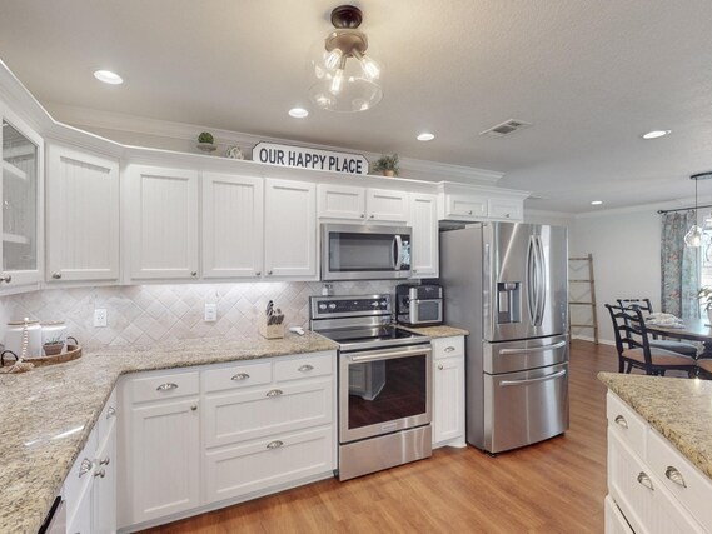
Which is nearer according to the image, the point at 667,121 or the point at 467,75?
the point at 467,75

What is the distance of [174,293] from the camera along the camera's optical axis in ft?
8.64

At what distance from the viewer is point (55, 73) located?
77.0 inches

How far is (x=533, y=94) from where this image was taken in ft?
7.38

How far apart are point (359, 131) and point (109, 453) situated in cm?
254

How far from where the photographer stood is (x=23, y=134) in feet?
5.30

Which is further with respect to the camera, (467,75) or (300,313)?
(300,313)

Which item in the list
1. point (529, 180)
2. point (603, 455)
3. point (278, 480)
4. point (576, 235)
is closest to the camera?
point (278, 480)

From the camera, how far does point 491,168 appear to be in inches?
155

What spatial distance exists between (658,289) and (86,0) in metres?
7.77

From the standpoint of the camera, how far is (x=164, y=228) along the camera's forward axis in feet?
7.78

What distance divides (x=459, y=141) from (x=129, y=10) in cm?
241

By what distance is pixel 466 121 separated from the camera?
267cm

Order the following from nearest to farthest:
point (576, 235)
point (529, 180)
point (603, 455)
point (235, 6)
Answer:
point (235, 6), point (603, 455), point (529, 180), point (576, 235)

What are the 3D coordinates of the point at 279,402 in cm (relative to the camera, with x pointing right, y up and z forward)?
(-49, -86, 233)

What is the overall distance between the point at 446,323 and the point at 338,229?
1.29m

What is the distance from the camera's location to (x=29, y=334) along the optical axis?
192 cm

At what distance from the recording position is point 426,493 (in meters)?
2.40

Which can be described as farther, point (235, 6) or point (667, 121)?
point (667, 121)

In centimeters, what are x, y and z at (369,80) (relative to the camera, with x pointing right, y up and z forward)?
(6, 78, 154)

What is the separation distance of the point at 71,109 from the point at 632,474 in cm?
351

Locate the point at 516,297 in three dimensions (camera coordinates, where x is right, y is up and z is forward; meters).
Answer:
(1.28, -0.24, 2.95)

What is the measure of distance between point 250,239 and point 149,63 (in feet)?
3.83
